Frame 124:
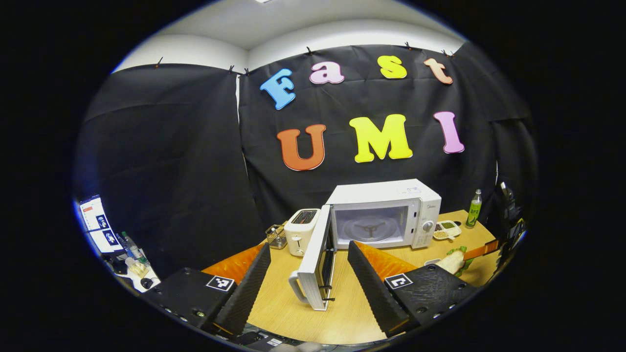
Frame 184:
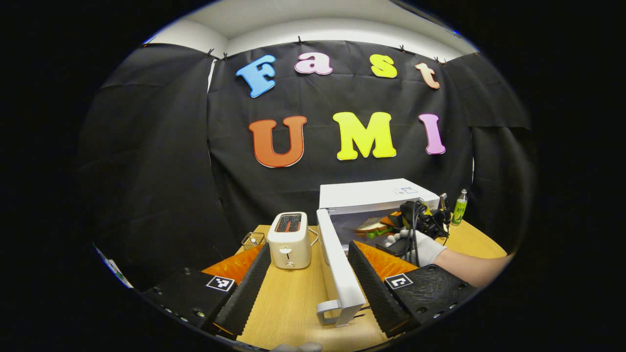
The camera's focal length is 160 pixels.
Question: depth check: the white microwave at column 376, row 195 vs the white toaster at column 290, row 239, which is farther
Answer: white microwave

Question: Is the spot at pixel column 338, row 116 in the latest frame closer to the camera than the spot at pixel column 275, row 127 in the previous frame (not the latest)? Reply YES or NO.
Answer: YES

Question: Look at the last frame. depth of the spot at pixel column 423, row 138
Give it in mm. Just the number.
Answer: 718

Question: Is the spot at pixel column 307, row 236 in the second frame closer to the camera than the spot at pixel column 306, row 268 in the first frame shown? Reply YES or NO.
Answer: NO

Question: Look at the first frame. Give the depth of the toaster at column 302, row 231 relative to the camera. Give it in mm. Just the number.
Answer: 517

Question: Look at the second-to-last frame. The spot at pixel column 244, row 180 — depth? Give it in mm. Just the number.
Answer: 924

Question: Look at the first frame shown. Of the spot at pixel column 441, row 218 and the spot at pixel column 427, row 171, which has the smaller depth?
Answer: spot at pixel column 441, row 218

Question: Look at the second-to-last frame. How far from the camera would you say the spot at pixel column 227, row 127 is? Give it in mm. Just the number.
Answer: 848

